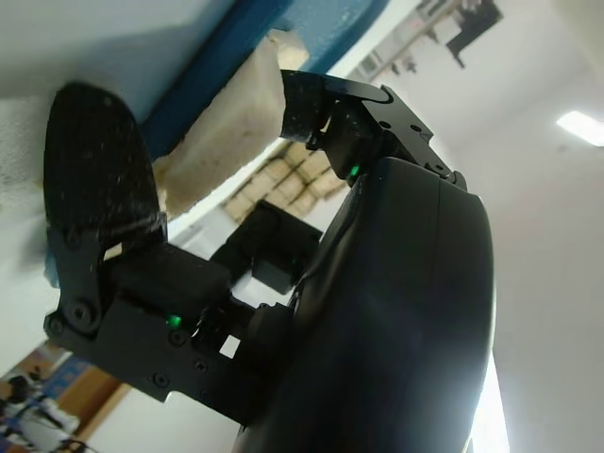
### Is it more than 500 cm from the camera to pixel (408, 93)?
Nope.

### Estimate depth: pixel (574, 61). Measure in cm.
It's about 267.5 cm away.

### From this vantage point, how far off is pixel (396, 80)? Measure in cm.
Roughly 328.9 cm.

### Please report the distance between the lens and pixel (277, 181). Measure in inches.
It's roughly 146.9 in from the lens.

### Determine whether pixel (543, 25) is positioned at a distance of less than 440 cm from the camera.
Yep.

